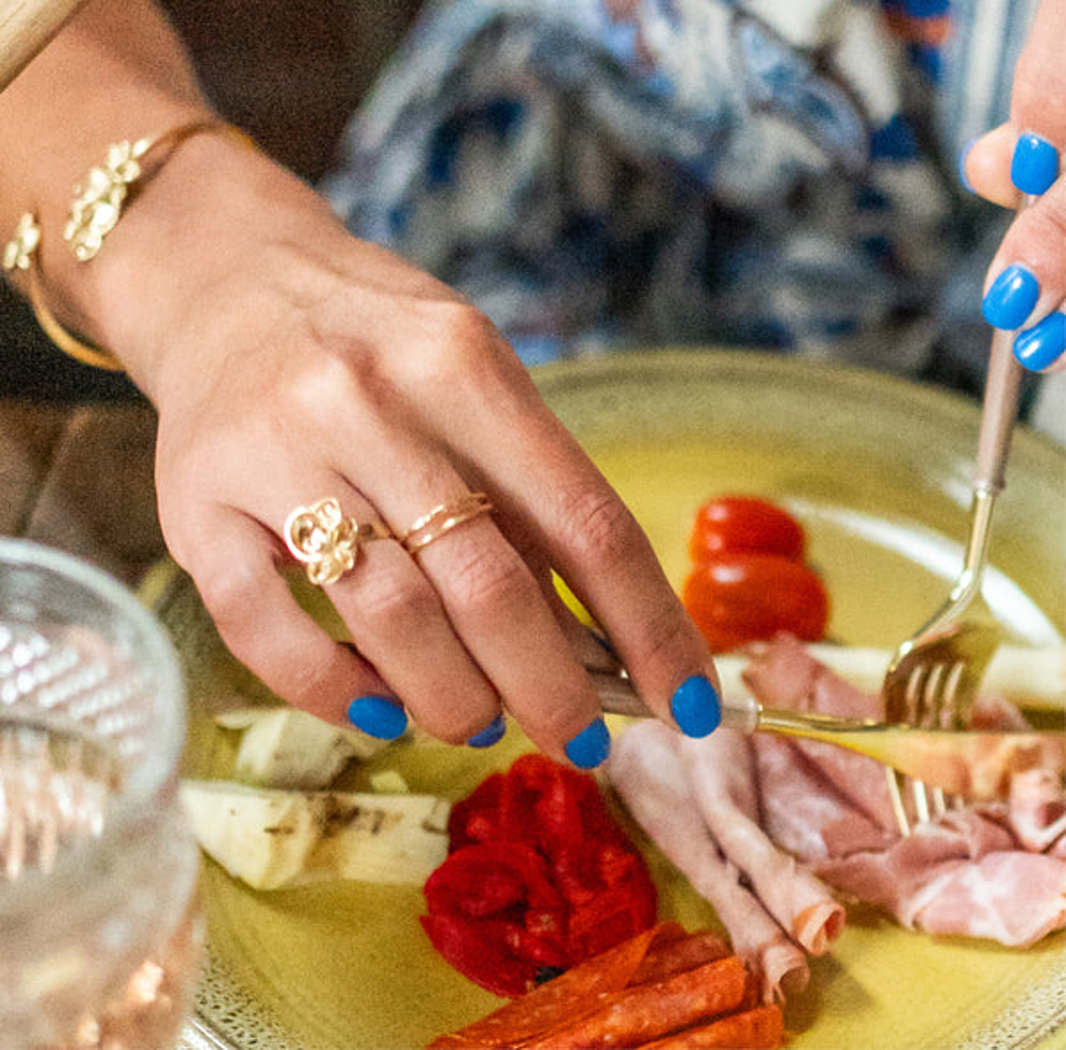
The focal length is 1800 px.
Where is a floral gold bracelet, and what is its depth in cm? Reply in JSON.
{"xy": [123, 180], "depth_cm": 44.0}
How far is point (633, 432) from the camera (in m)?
0.57
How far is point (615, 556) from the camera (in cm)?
39.0
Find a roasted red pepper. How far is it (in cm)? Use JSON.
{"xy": [533, 878], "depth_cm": 42.8}
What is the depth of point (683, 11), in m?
0.59
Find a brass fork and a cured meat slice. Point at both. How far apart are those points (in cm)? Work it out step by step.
Brass fork: at (946, 636), depth ≈ 50.3 cm
Cured meat slice: at (752, 843), depth ≈ 44.9 cm
Gap in the image plane ≈ 7.8 cm
Depth gap = 50.3 - 44.9 = 5.4 cm
Distance = √(gap in the image plane² + depth gap²) = √(7.8² + 5.4²) = 9.5 cm
